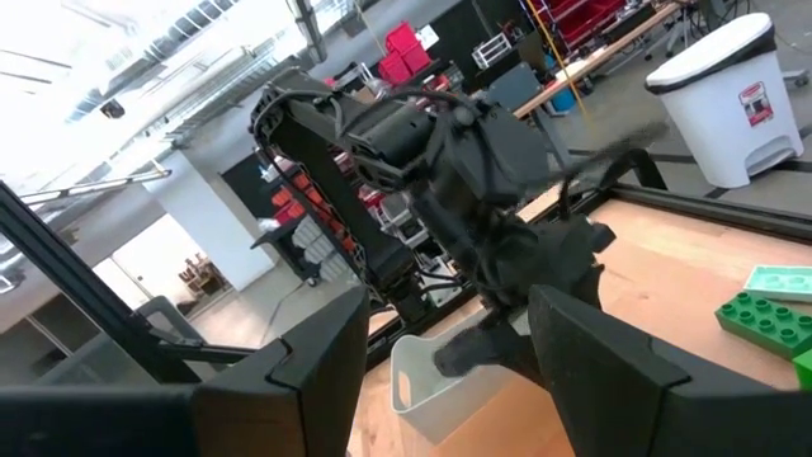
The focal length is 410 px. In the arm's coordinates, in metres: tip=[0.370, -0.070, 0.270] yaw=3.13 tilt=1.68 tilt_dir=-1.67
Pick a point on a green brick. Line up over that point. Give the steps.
Green brick: at (754, 317)
Spot straight below the gripper: below the image
Offset right in the image ≈ 0.165 m
Offset up in the image ≈ 0.198 m
Image right, in the arm's axes = (cos(yaw), sin(yaw)) = (cos(3.13), sin(3.13)) = (-1.000, 0.012)
Image up, in the arm's axes = (-sin(yaw), cos(yaw)) = (-0.012, -1.000)
Move = offset right × image right + offset up × image up = 0.165 × (-1.000, 0.012) + 0.198 × (-0.012, -1.000) = (-0.167, -0.196) m
New position = tip + move = (0.370, -0.070) + (-0.167, -0.196) = (0.203, -0.266) m
Length of the move = √((-0.167)² + (-0.196)²) = 0.257 m
Lined up already (within 0.02 m)? 0.257 ≥ 0.02, so no
